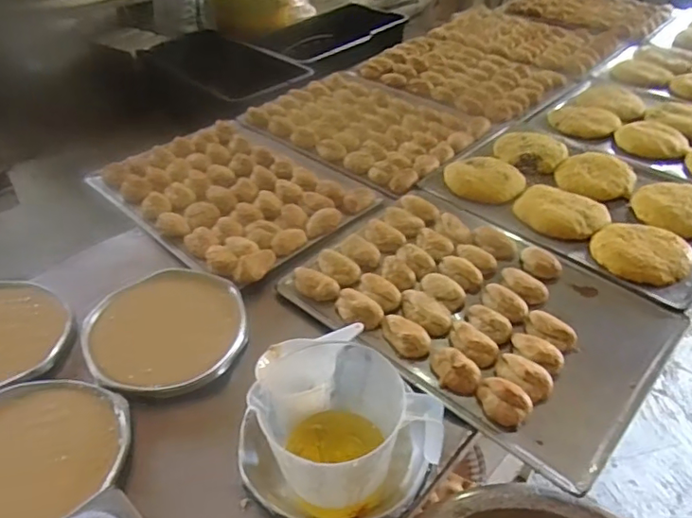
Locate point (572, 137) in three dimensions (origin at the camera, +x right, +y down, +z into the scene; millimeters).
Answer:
(461, -248, 1124)

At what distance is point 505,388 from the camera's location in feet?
2.015

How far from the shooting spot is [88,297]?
2.471 feet

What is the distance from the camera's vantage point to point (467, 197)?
0.945m

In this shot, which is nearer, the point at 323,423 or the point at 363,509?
the point at 363,509

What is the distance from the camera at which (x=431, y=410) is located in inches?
19.24

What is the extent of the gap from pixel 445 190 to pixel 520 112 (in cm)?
37.4

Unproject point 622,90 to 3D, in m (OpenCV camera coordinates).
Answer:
(0.637, -0.389, 1.272)

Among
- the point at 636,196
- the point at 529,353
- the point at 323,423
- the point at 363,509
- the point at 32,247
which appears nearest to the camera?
the point at 363,509

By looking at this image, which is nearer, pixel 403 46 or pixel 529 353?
pixel 529 353

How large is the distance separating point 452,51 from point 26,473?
134.2cm

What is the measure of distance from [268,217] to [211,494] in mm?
448

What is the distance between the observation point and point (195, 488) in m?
0.563

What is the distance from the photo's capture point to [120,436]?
23.35 inches

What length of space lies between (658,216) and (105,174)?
0.943 meters

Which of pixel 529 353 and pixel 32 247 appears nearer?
pixel 529 353

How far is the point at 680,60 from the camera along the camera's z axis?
1.418 metres

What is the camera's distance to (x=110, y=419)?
0.603 metres

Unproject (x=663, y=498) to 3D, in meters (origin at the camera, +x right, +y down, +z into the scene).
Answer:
(0.823, 0.623, 1.433)

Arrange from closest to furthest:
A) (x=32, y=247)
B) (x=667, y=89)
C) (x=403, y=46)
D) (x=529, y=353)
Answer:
(x=529, y=353), (x=667, y=89), (x=403, y=46), (x=32, y=247)

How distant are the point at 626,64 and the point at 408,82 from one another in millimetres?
564

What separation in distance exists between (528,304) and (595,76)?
2.915ft

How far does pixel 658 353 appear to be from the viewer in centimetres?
68.4
